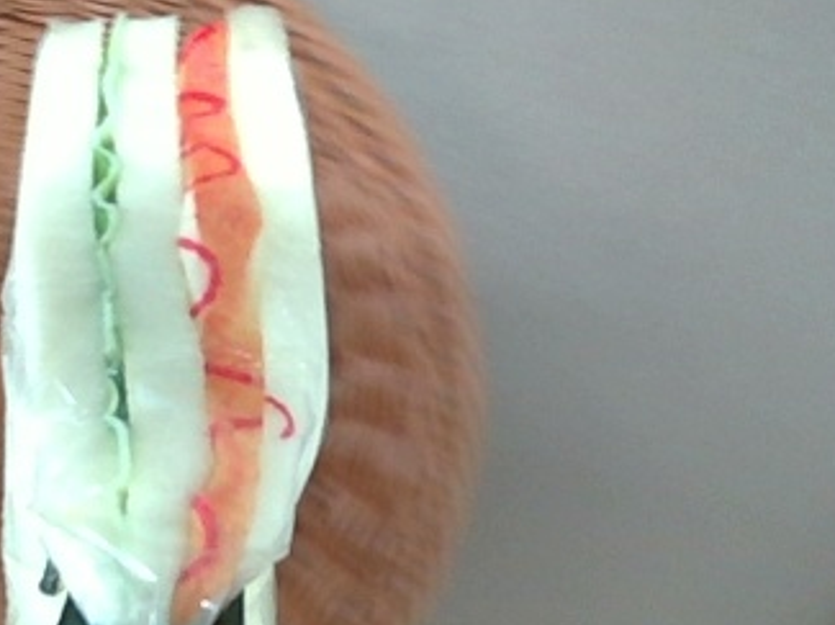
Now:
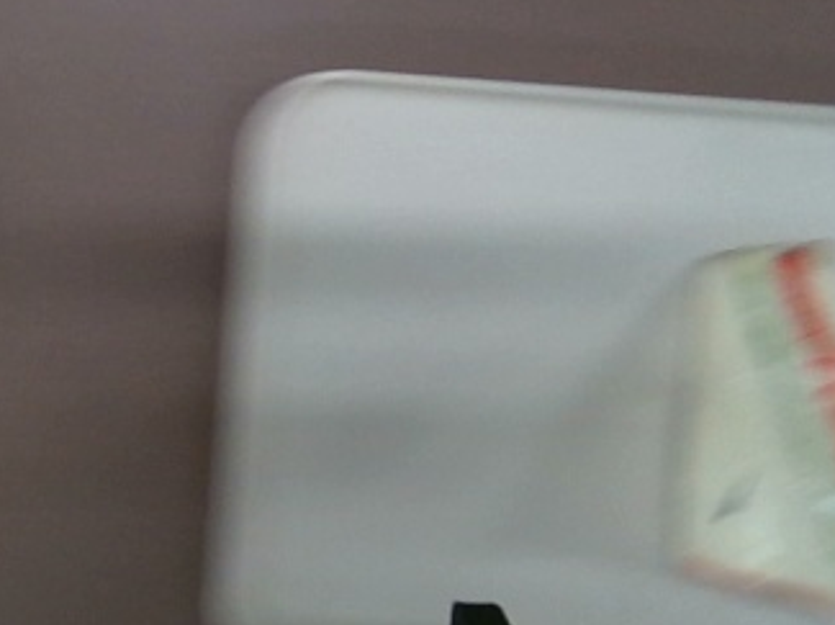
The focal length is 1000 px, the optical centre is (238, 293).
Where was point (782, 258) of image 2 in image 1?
out of view
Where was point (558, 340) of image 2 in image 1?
out of view
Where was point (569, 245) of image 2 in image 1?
out of view
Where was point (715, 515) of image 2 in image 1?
out of view
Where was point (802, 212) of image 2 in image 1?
out of view
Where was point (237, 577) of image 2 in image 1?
out of view
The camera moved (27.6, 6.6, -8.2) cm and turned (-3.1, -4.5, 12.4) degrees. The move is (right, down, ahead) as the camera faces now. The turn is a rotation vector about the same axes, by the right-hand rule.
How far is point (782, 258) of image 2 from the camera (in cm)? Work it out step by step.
In image 1: out of view, so can't triangulate
Depth by eye: about 40.9 cm
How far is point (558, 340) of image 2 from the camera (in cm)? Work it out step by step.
In image 1: out of view, so can't triangulate
Depth by eye: about 42.2 cm
